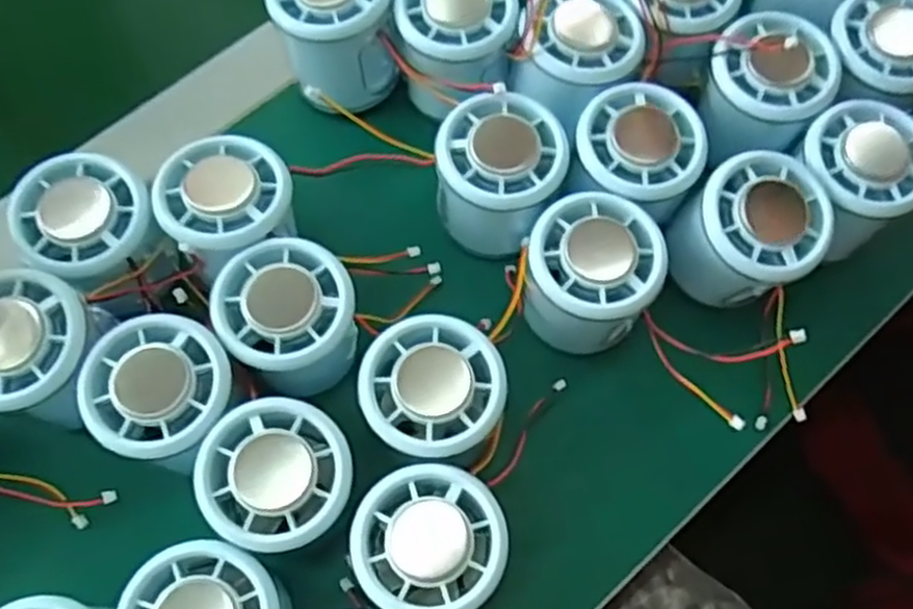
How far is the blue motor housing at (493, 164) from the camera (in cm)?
36.6
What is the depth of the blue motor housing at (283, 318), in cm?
34.2
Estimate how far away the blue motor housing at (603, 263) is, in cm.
35.0
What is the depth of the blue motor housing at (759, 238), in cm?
35.4
